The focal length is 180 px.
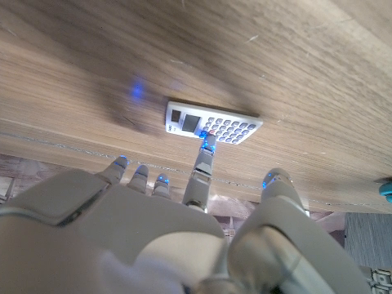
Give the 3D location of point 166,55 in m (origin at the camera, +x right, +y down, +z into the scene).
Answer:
(-0.019, -0.052, 0.113)

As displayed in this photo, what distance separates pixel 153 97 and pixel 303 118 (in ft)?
0.42

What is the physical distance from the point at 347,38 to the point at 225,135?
0.11 metres

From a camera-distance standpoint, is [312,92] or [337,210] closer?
[312,92]

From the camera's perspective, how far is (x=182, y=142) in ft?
0.80

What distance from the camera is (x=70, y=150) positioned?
0.34 meters

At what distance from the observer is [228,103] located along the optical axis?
15.3cm

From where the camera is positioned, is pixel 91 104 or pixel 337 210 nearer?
pixel 91 104

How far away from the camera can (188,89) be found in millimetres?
140

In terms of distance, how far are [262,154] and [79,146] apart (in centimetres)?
30.5

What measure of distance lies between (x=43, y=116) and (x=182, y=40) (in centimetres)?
21.0

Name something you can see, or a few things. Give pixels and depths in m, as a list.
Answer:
- calculator [211,125]: 0.172 m

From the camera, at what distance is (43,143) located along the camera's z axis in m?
0.32

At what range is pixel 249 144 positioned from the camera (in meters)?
0.23

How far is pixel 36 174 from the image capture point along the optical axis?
19.64 inches

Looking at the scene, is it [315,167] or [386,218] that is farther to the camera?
[386,218]

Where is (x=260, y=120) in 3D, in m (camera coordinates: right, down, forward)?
(0.053, -0.020, 0.160)

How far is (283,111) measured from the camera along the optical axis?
0.520ft
